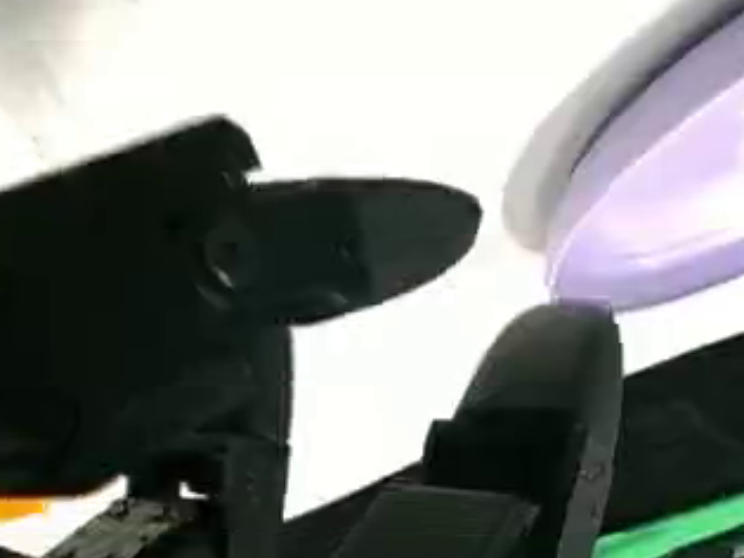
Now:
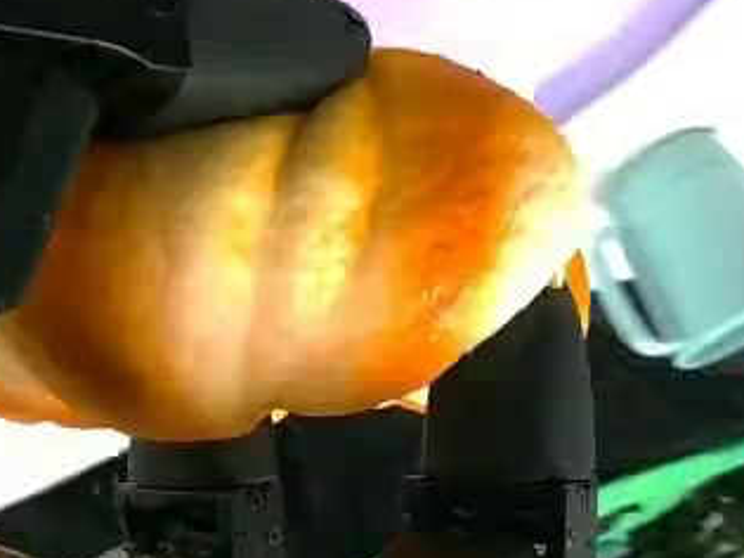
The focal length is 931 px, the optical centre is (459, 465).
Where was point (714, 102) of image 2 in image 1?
out of view
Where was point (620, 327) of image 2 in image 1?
out of view
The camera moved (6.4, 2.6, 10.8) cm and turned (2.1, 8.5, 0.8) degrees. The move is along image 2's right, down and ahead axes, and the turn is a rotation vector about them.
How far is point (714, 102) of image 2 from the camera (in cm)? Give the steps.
Match in image 1: out of view, so can't triangulate
Depth by eye ~ 42.4 cm
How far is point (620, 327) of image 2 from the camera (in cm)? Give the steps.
Match in image 1: out of view, so can't triangulate
Depth by eye ~ 43.1 cm
